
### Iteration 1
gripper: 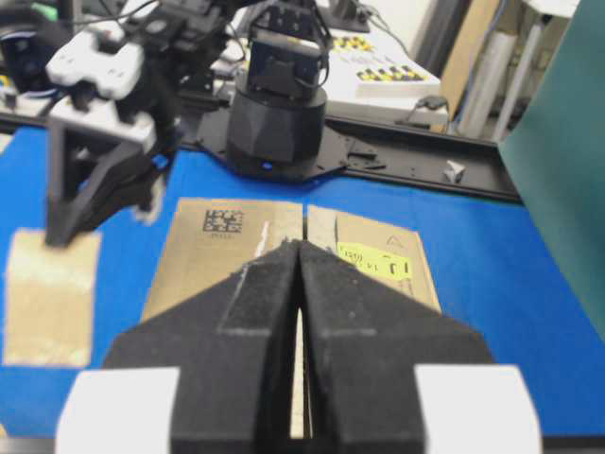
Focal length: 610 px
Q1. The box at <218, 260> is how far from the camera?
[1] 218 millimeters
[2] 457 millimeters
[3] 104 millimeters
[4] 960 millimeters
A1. [2]

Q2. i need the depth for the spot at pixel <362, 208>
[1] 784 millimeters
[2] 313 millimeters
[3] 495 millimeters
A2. [1]


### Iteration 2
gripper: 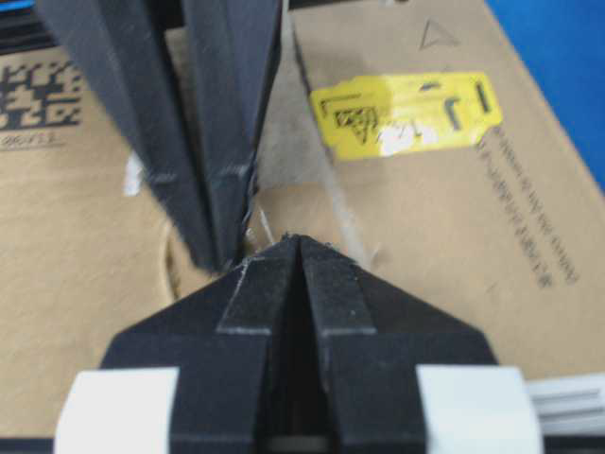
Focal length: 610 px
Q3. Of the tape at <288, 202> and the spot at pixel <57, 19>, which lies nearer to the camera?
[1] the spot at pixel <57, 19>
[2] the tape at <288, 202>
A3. [1]

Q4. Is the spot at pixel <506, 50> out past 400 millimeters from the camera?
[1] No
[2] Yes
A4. [1]

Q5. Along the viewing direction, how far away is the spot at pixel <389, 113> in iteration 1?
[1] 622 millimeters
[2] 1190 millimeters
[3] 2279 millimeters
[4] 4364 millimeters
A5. [2]

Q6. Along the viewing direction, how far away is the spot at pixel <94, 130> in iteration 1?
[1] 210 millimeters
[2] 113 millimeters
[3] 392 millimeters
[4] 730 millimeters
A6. [3]

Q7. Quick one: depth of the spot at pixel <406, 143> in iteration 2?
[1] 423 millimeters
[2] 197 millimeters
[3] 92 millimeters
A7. [2]

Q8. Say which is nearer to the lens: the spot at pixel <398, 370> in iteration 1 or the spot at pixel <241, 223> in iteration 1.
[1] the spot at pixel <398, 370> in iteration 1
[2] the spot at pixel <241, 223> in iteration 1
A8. [1]

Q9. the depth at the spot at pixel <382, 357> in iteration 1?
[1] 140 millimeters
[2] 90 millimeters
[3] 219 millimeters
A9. [2]

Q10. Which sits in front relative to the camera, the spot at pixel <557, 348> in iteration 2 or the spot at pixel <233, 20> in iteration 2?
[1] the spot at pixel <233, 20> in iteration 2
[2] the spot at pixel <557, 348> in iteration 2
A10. [1]

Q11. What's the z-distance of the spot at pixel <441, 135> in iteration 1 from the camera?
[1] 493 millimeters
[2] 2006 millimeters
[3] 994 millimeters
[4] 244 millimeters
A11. [3]

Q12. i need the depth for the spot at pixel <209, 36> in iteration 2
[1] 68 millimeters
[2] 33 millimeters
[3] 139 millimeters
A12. [3]

